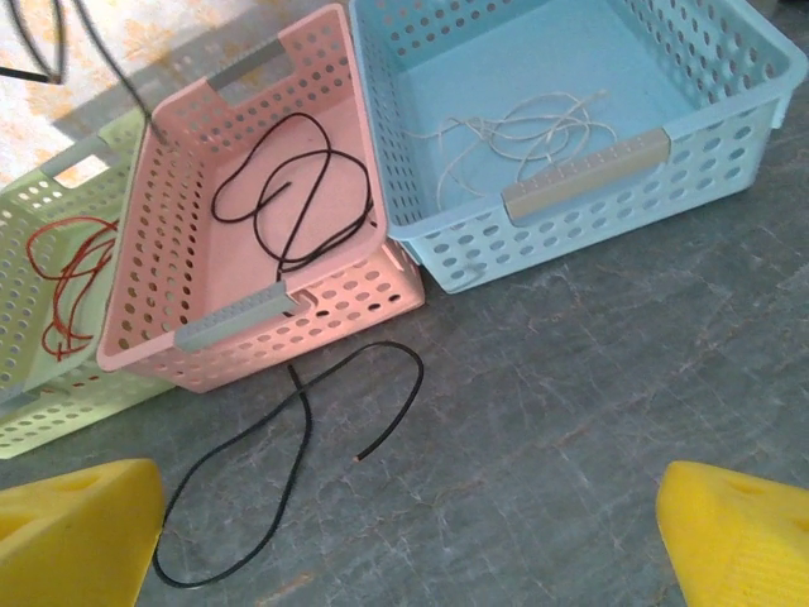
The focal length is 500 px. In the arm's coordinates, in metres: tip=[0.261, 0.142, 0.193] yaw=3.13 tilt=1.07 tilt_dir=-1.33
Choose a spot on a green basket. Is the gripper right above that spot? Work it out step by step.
Green basket: pixel (52, 398)
Spot straight below the gripper: (570, 559)
Offset right in the image ≈ -0.325 m
Offset up in the image ≈ 0.104 m
Image right, in the arm's axes = (cos(yaw), sin(yaw)) = (cos(3.13), sin(3.13)) = (-1.000, 0.012)
Image up, in the arm's axes = (-sin(yaw), cos(yaw)) = (-0.012, -1.000)
Move = offset right · image right + offset up · image up = -0.325 · (-1.000, 0.012) + 0.104 · (-0.012, -1.000) = (0.324, -0.108) m
Goal = tip + move = (0.261, 0.142) + (0.324, -0.108) = (0.585, 0.034) m
Length of the move = √(0.324² + (-0.108)²) = 0.342 m
Lined up (within 0.02 m)? 0.342 ≥ 0.02, so no
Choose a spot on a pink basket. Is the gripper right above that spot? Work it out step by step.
Pink basket: pixel (195, 272)
Spot straight below the gripper: (570, 559)
Offset right in the image ≈ -0.274 m
Offset up in the image ≈ 0.227 m
Image right, in the arm's axes = (cos(yaw), sin(yaw)) = (cos(3.13), sin(3.13)) = (-1.000, 0.012)
Image up, in the arm's axes = (-sin(yaw), cos(yaw)) = (-0.012, -1.000)
Move = offset right · image right + offset up · image up = -0.274 · (-1.000, 0.012) + 0.227 · (-0.012, -1.000) = (0.271, -0.230) m
Goal = tip + move = (0.261, 0.142) + (0.271, -0.230) = (0.532, -0.088) m
Length of the move = √(0.271² + (-0.230)²) = 0.355 m
Lined up (within 0.02 m)? 0.355 ≥ 0.02, so no
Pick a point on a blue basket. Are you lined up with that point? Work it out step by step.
Blue basket: pixel (698, 75)
Spot straight below the gripper: (570, 559)
Offset right in the image ≈ 0.127 m
Offset up in the image ≈ 0.260 m
Image right, in the arm's axes = (cos(yaw), sin(yaw)) = (cos(3.13), sin(3.13)) = (-1.000, 0.012)
Image up, in the arm's axes = (-sin(yaw), cos(yaw)) = (-0.012, -1.000)
Move = offset right · image right + offset up · image up = 0.127 · (-1.000, 0.012) + 0.260 · (-0.012, -1.000) = (-0.130, -0.258) m
Goal = tip + move = (0.261, 0.142) + (-0.130, -0.258) = (0.131, -0.116) m
Length of the move = √((-0.130)² + (-0.258)²) = 0.289 m
Lined up (within 0.02 m)? 0.289 ≥ 0.02, so no
